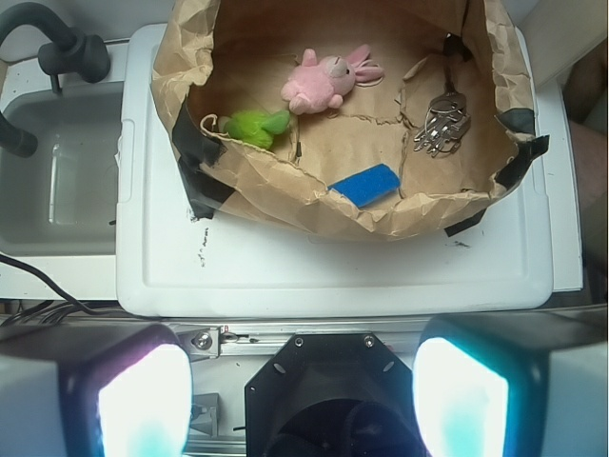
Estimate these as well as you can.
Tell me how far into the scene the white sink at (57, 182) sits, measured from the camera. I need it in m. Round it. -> approximately 0.31 m
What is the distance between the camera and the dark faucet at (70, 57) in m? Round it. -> approximately 0.28 m
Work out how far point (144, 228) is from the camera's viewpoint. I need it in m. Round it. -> approximately 0.29 m
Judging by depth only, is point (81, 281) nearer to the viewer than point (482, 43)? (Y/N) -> N
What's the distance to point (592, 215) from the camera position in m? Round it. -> approximately 0.29 m
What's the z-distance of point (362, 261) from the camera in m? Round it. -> approximately 0.29 m
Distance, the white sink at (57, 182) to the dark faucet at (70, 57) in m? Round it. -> approximately 0.13 m
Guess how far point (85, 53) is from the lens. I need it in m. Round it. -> approximately 0.29 m
